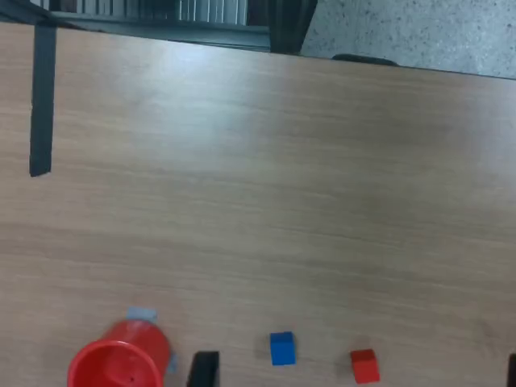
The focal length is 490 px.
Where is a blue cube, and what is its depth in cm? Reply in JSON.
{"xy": [282, 342], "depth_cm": 52.9}
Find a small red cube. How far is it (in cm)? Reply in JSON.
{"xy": [364, 363], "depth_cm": 52.5}
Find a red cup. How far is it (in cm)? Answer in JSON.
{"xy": [127, 358], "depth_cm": 55.5}
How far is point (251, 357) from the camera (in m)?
0.557
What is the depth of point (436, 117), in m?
0.511
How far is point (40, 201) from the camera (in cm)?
53.9
